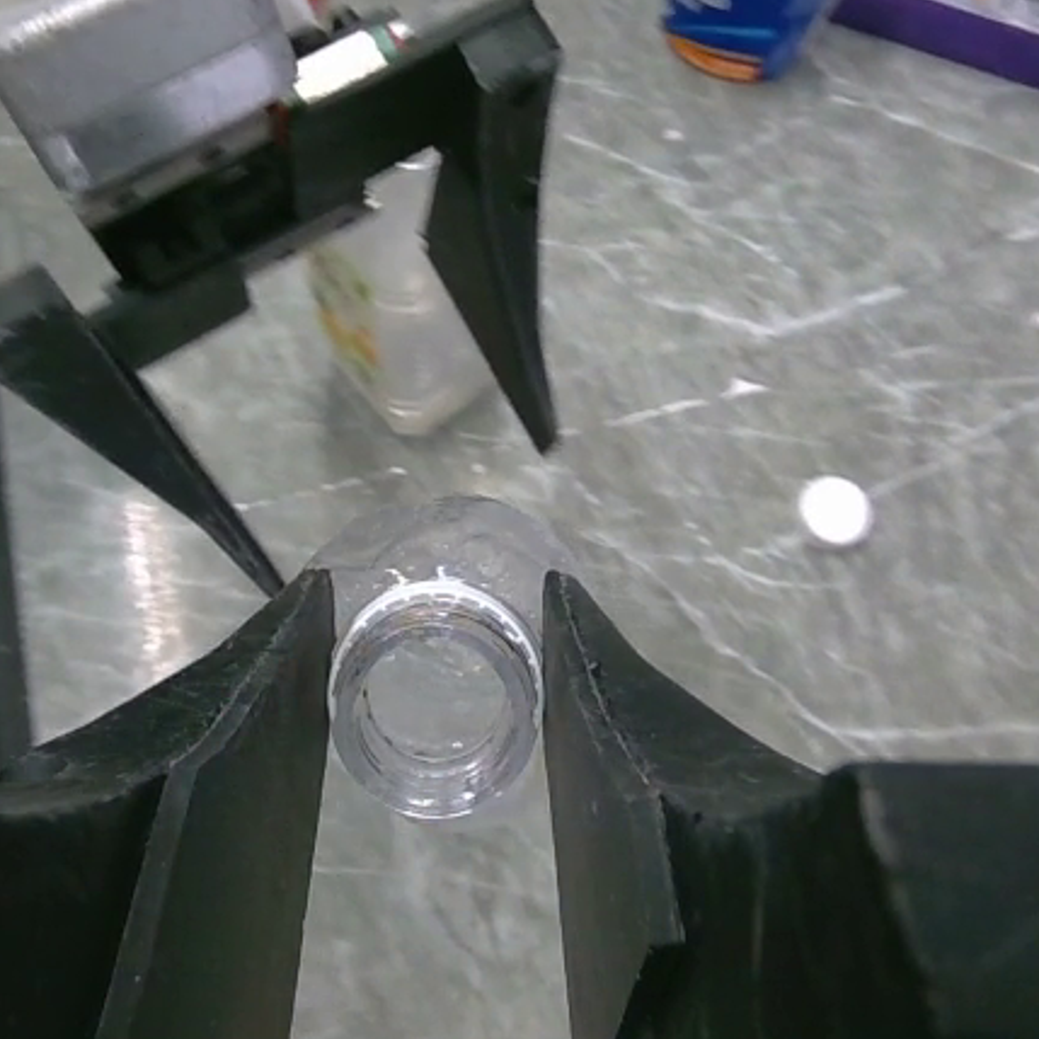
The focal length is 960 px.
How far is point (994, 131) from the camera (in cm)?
61.6
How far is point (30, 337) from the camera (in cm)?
18.4
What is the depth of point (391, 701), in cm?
15.4
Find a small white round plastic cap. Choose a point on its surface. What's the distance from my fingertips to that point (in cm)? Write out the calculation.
Where the fingertips would meet: pixel (436, 597), depth ≈ 14.9 cm
Small white round plastic cap: pixel (839, 512), depth ≈ 52.2 cm
Ahead = object depth − fingertip depth = 52.2 − 14.9 = 37.3 cm
Right of the fingertips ≈ 20.8 cm
Down from the fingertips ≈ 0.0 cm
Distance = √(ahead² + right² + down²) = √(37.3² + 20.8² + 0.0²) = 42.7 cm
